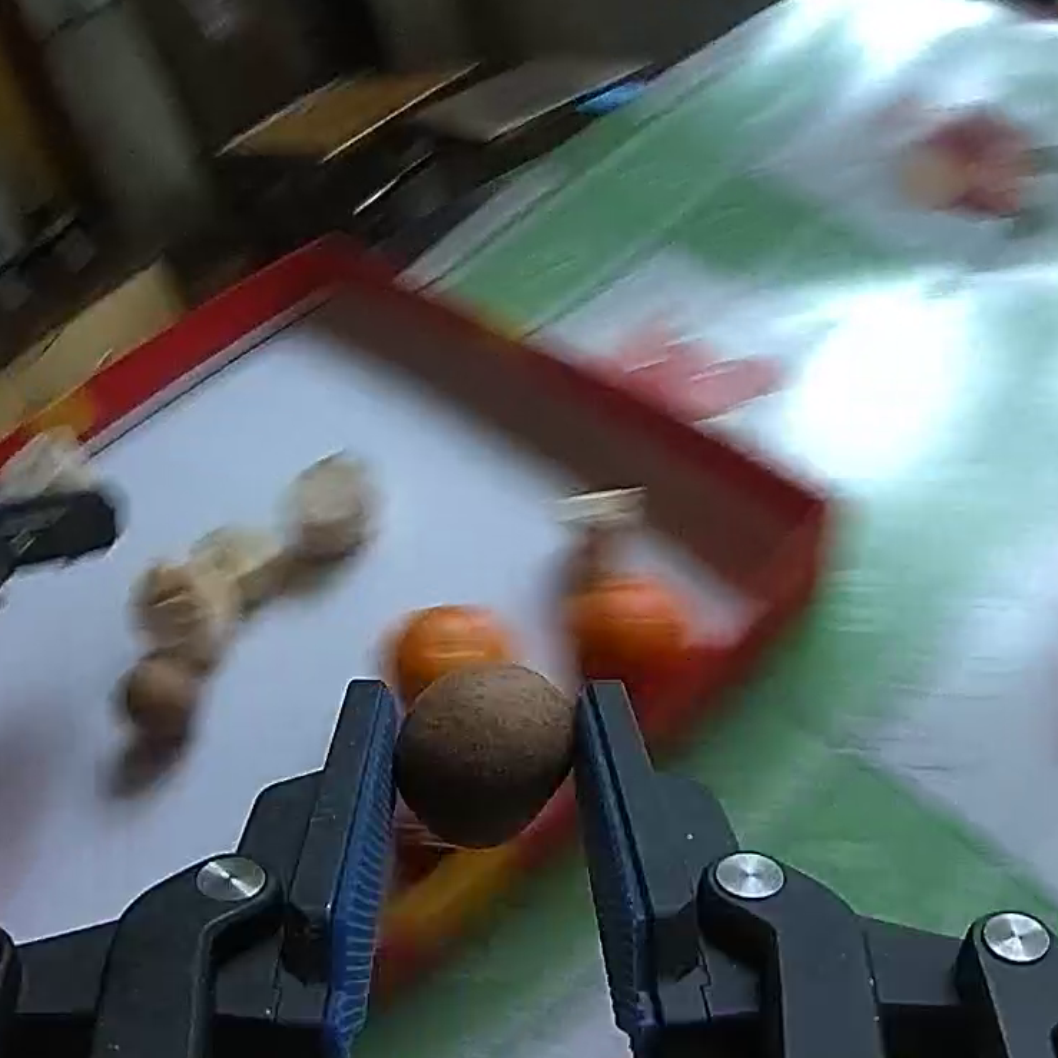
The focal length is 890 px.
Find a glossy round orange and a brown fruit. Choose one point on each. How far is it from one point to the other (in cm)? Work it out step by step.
Glossy round orange: pixel (433, 643), depth ≈ 20.5 cm
Brown fruit: pixel (488, 733), depth ≈ 10.9 cm
Gap across the image ≈ 1.2 cm
Depth gap = 20.5 - 10.9 = 9.6 cm
Total distance = √(gap across the image² + depth gap²) = √(1.2² + 9.6²) = 9.7 cm
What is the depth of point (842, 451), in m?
0.27
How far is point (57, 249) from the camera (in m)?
1.71
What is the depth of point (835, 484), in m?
0.26
